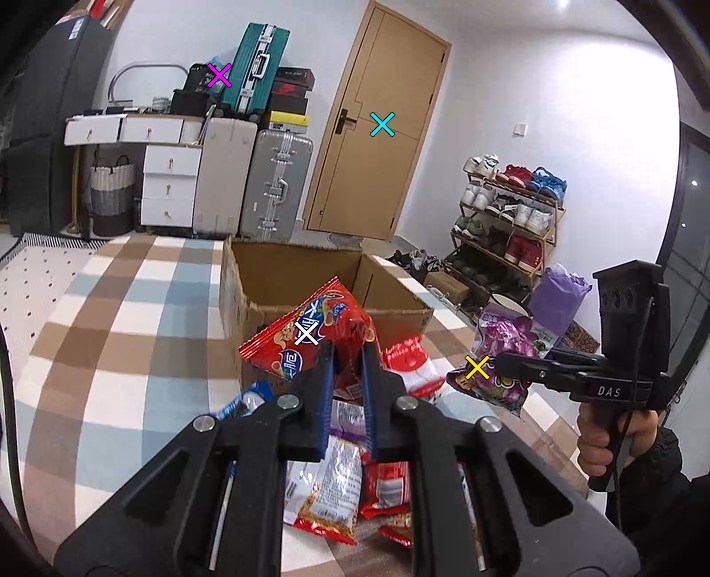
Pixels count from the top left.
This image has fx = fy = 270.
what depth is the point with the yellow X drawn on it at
0.6 feet
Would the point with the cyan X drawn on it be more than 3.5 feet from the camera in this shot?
Yes
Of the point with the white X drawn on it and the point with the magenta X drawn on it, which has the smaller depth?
The point with the white X drawn on it
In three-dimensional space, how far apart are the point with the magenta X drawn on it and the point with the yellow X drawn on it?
7.9 feet
